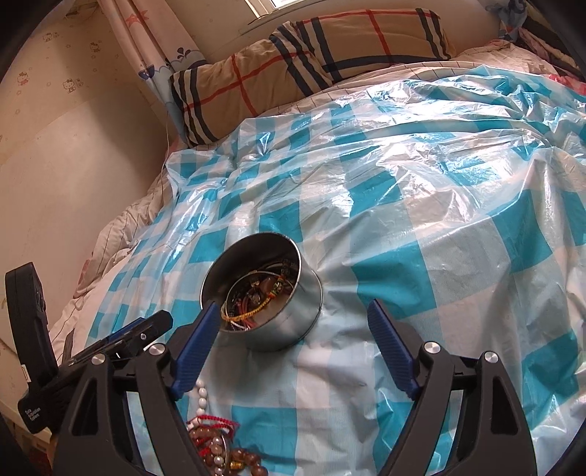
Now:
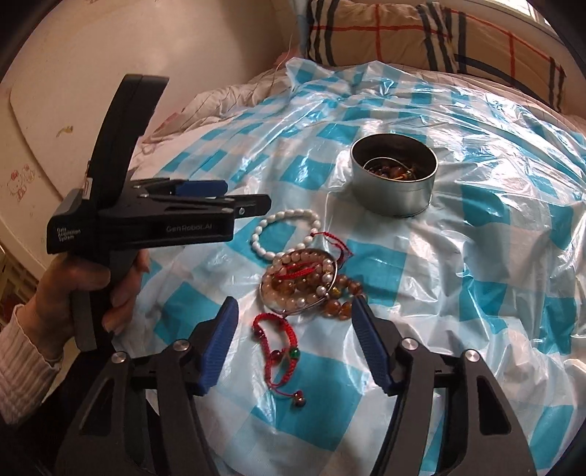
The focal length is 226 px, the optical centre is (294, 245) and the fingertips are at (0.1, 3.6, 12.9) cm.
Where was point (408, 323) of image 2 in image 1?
out of view
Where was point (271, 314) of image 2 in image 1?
out of view
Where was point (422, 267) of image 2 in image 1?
[319, 419]
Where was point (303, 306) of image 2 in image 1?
out of view
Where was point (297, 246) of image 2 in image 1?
[194, 421]
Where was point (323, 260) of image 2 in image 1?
[213, 440]
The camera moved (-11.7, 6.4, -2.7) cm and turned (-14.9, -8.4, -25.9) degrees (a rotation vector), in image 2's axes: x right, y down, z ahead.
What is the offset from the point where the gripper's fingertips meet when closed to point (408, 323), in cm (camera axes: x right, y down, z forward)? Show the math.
In image 1: out of view, so can't triangulate
Depth by eye ~ 13.4 cm
Right of the camera ~ 7.8 cm
Down from the camera ~ 5.3 cm
From the fingertips = (right, down, depth) - fingertips = (7.8, 5.3, 13.4) - (0.1, 3.6, 12.9) = (7.7, 1.7, 0.5) cm
Between the fingers? no
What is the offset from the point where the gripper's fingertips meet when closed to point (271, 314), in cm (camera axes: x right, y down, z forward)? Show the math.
In image 1: out of view, so can't triangulate
Depth by eye ~ 16.0 cm
Right of the camera ~ -1.7 cm
Down from the camera ~ 5.1 cm
From the fingertips = (right, down, depth) - fingertips = (-1.7, 5.1, 16.0) - (0.1, 3.6, 12.9) = (-1.8, 1.5, 3.1) cm
Between the fingers? no
